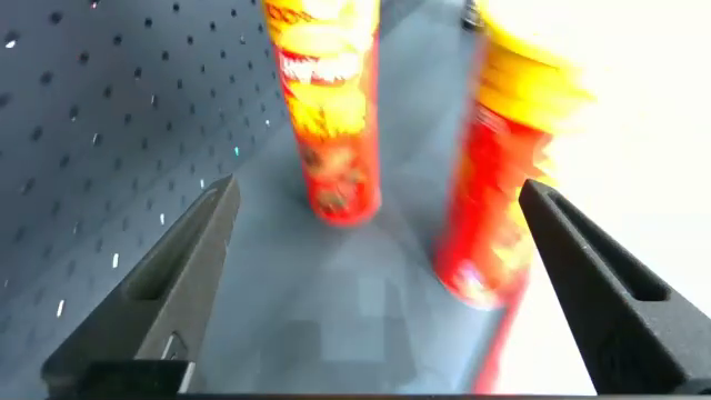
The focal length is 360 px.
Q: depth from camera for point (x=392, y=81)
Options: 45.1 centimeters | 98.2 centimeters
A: 45.1 centimeters
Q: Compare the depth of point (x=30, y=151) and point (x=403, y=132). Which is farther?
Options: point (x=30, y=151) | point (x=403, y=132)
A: point (x=403, y=132)
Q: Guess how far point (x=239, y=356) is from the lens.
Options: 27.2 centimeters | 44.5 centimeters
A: 27.2 centimeters
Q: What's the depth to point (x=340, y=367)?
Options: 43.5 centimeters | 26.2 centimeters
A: 26.2 centimeters
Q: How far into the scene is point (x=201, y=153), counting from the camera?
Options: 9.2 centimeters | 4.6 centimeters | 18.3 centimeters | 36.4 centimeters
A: 36.4 centimeters
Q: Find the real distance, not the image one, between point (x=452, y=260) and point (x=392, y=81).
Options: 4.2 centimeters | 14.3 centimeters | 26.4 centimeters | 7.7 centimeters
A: 26.4 centimeters
